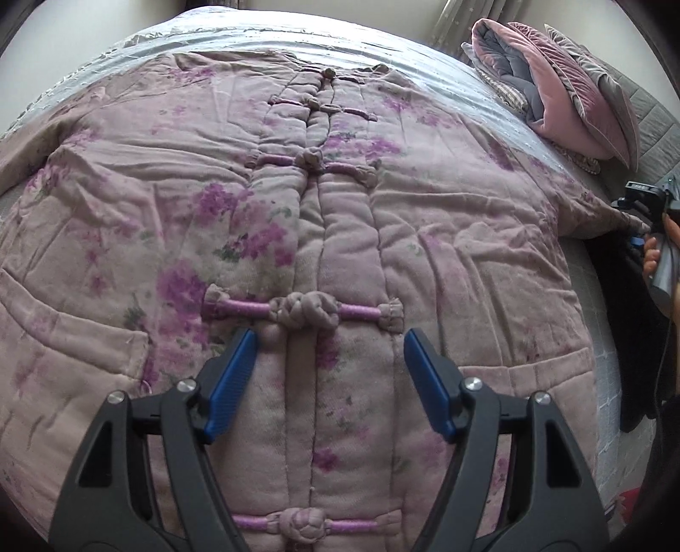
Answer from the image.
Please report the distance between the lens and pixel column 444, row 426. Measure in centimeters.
6.3 centimetres
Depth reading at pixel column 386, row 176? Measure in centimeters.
18.8 centimetres
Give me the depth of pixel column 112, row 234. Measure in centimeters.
10.7 centimetres
